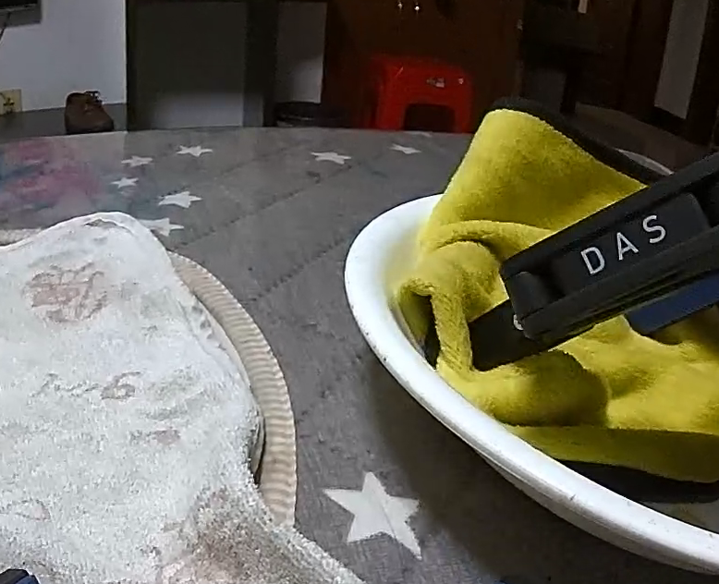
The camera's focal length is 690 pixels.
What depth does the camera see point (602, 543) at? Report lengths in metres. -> 0.173 metres
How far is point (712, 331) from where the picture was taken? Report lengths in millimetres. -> 235 millimetres
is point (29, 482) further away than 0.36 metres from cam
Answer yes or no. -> no
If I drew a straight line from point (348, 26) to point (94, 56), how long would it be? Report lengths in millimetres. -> 813 millimetres
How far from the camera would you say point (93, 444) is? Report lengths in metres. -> 0.187 metres
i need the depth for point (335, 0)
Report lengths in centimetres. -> 209.7 centimetres
